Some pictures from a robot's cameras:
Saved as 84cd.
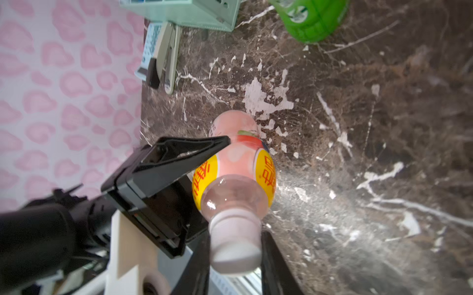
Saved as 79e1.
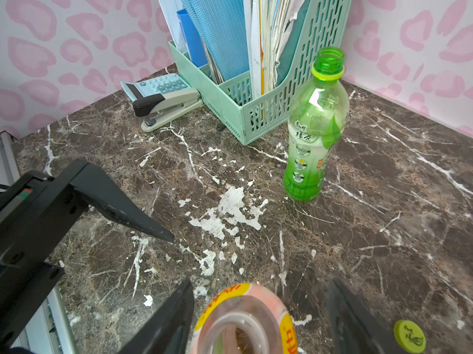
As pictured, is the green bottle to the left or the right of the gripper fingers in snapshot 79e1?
Right
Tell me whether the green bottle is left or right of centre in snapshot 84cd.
Right
